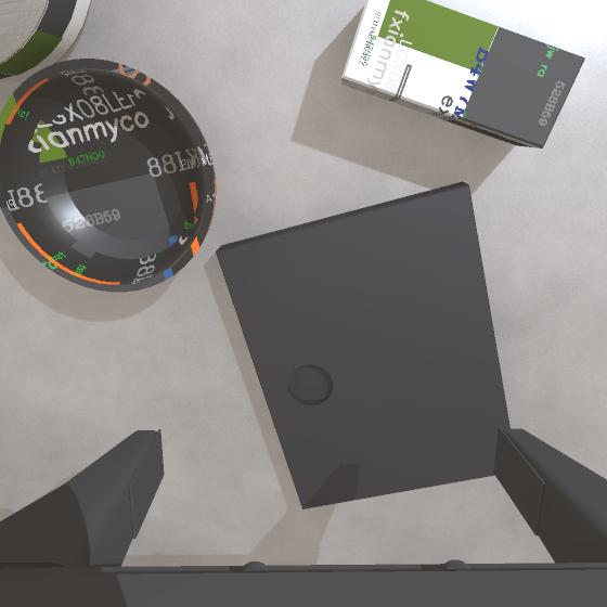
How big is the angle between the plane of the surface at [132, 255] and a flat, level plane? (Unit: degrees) about 45 deg
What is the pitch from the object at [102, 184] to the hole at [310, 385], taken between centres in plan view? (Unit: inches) about 4.5 in
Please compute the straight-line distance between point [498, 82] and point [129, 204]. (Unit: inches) about 5.6 in
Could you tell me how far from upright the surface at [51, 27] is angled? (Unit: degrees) about 0 deg
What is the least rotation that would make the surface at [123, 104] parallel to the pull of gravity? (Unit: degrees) about 50 deg
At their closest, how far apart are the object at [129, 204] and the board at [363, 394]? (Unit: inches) about 0.4 in
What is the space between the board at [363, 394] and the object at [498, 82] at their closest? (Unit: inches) about 0.7 in
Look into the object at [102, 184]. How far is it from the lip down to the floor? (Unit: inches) about 0.8 in
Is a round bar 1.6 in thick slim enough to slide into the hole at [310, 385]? no
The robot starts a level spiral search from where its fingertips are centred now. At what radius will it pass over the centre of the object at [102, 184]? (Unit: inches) about 4.4 in
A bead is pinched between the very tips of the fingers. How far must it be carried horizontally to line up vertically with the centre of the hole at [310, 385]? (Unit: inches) about 0.8 in
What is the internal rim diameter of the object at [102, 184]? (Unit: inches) about 3.0 in
